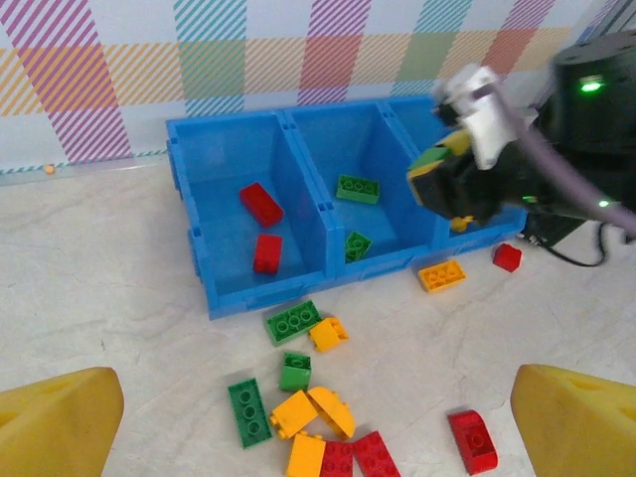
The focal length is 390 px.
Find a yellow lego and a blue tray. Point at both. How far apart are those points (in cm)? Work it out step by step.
Yellow lego: pixel (328, 333), depth ~ 46.4 cm
Blue tray: pixel (294, 149), depth ~ 49.4 cm
Offset in the image plane ~ 22.9 cm
Depth offset = 49.4 - 46.4 = 3.0 cm
Distance = sqrt(offset in the image plane**2 + depth offset**2) = sqrt(22.9**2 + 3.0**2) = 23.1 cm
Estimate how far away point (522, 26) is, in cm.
66.6
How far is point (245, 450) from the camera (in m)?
0.405
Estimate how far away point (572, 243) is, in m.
0.647
